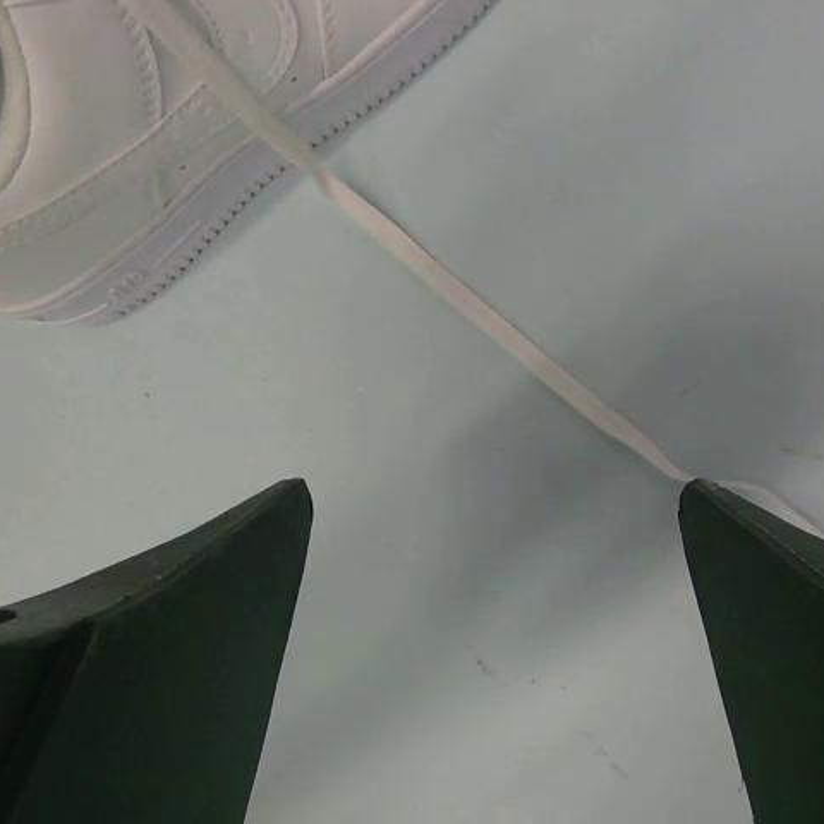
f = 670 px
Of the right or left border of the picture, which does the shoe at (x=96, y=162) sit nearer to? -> Left
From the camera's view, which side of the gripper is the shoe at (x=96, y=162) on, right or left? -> Left
